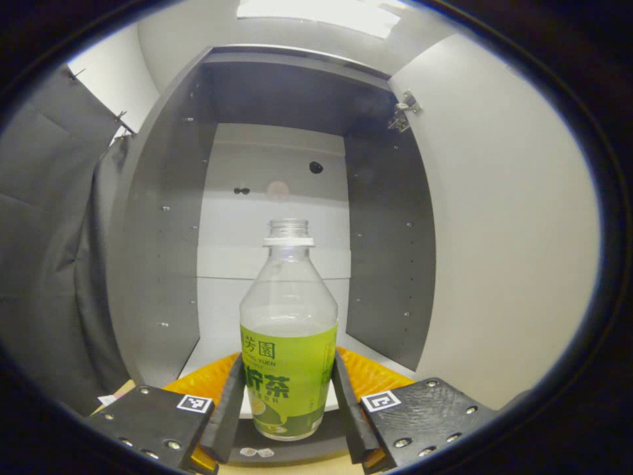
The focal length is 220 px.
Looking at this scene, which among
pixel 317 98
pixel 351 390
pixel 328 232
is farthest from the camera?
pixel 328 232

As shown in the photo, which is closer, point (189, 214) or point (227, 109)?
point (189, 214)

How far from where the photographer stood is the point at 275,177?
50.1cm

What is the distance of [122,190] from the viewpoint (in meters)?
0.122

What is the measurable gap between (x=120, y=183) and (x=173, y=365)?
0.926ft

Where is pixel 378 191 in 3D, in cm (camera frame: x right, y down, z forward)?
(13.3, -10.9, 42.6)

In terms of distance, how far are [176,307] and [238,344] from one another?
0.715ft

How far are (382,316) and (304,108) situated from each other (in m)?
0.560

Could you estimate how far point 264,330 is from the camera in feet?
0.312

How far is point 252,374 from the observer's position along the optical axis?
96 millimetres

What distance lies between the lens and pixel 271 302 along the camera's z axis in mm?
105

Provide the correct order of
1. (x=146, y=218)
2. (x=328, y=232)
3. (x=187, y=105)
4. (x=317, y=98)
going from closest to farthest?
(x=146, y=218) < (x=187, y=105) < (x=317, y=98) < (x=328, y=232)

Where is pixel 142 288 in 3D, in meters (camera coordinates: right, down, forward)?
(-0.174, 0.061, 0.155)

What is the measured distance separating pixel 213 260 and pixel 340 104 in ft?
1.658

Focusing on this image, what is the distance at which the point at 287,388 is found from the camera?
0.297ft

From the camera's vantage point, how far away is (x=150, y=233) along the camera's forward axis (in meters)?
0.176

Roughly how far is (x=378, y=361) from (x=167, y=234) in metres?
0.438

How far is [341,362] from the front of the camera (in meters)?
0.110

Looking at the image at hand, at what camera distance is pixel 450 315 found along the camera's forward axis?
0.741 ft

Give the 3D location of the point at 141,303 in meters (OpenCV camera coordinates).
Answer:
(-0.172, 0.078, 0.148)

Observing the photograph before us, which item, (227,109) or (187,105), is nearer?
(187,105)

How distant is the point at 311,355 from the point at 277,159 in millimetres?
522

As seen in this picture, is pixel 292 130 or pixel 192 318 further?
pixel 292 130
